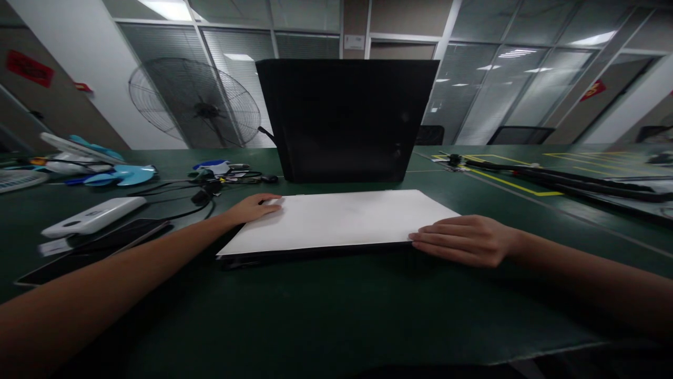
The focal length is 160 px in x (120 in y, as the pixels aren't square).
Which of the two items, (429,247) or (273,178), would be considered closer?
(429,247)

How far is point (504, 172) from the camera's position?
28.27 inches

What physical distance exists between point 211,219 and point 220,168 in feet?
1.513

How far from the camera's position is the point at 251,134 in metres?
2.843

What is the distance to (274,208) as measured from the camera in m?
0.388

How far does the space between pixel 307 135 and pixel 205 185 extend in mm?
409

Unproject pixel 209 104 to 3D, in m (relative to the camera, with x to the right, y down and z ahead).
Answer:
(-1.140, -0.973, 1.428)

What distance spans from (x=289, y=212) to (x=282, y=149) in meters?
0.268

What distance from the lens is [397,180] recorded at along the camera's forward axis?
23.61 inches

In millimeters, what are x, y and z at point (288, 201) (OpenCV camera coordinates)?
(-140, 45, 445)

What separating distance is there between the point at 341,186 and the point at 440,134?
80.56 inches

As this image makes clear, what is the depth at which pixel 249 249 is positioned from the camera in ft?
0.837

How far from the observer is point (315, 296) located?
241mm

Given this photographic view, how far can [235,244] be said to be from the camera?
26.9 cm

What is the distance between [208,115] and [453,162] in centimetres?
194.9

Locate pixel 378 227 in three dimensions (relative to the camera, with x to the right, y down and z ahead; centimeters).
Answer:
(7.3, 9.9, 31.2)

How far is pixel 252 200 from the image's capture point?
0.386 meters

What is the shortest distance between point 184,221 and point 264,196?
0.193 metres

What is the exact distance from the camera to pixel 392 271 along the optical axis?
9.73 inches
